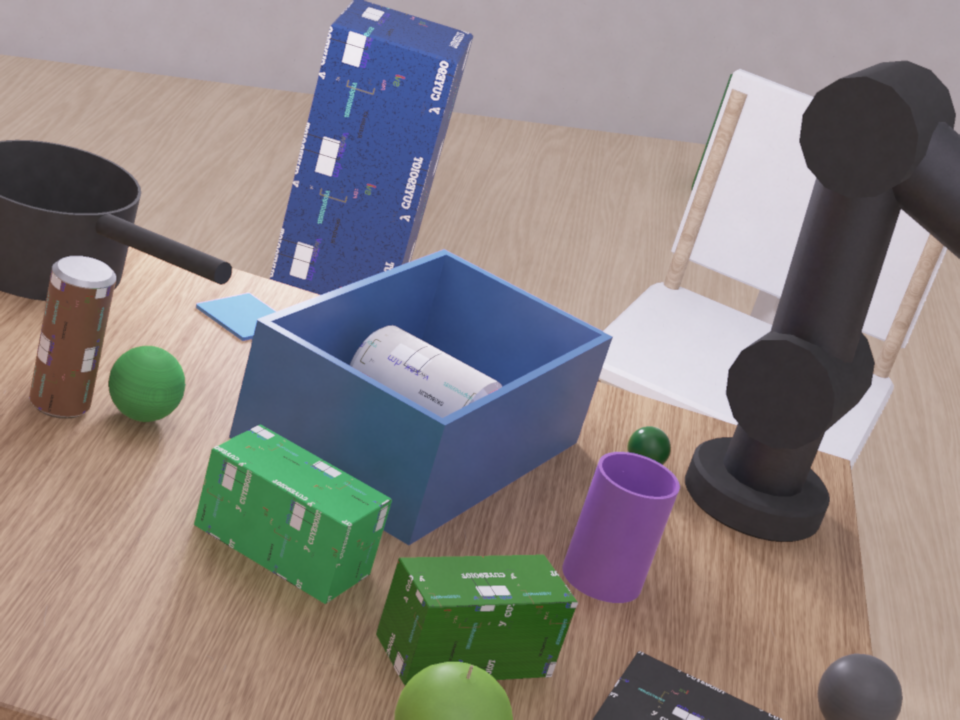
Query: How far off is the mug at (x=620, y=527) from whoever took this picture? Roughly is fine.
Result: 146 centimeters
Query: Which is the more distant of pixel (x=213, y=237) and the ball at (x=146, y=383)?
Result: pixel (x=213, y=237)
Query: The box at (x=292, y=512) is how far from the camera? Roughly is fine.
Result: 137 centimeters
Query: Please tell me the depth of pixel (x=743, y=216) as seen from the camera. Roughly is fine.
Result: 293 centimeters
